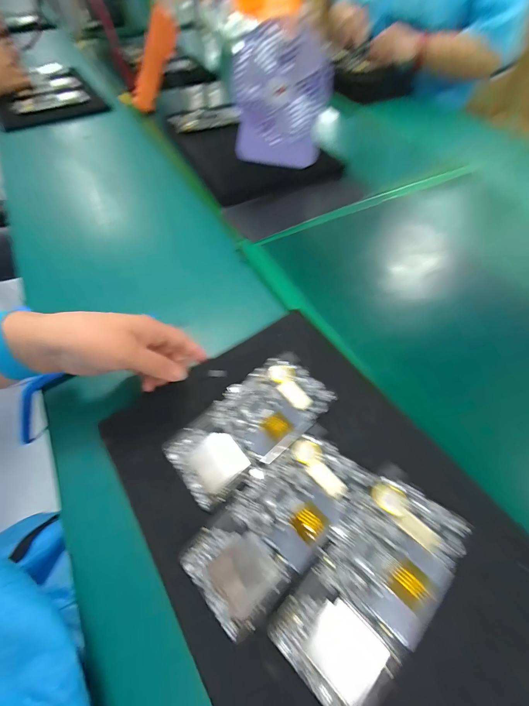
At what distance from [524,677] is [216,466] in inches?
10.19

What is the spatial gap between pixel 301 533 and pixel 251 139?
0.567 metres

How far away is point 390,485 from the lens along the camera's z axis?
0.807ft

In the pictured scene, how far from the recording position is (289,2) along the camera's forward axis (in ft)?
3.629

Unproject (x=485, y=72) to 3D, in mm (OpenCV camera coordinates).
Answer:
(507, -643, 674)

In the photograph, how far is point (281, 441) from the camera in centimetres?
26.9

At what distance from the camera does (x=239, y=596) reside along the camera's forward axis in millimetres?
216

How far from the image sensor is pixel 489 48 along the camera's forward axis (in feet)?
2.087

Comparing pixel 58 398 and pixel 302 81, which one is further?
pixel 302 81

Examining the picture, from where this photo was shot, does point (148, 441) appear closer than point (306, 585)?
No

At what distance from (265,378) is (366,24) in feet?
2.993

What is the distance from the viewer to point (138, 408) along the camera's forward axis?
29.5cm

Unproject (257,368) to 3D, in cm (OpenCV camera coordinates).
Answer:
(-0.7, 1.6, 30.6)

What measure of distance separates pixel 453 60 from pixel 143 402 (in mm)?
968

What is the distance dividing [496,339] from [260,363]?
0.646m

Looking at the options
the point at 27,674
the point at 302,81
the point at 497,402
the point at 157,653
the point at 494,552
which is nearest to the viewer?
the point at 27,674

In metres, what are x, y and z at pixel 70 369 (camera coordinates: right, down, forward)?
(-0.171, 0.015, 0.259)

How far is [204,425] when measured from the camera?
0.280 metres

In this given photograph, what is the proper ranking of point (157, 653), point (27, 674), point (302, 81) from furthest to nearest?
point (302, 81), point (157, 653), point (27, 674)

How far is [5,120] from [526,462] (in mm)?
1290

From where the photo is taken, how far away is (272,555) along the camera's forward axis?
0.749 ft

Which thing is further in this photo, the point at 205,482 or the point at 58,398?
the point at 58,398

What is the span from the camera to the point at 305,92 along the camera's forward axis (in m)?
0.437
